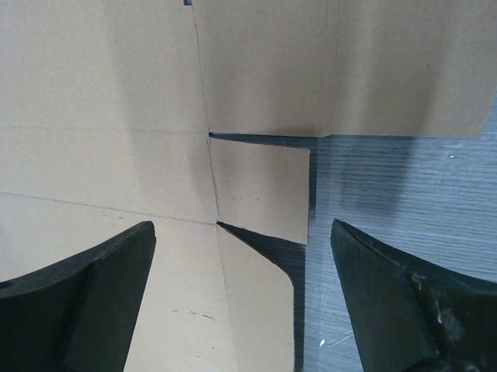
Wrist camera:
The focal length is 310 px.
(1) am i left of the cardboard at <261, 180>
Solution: yes
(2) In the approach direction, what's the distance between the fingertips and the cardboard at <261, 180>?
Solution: approximately 2.8 centimetres
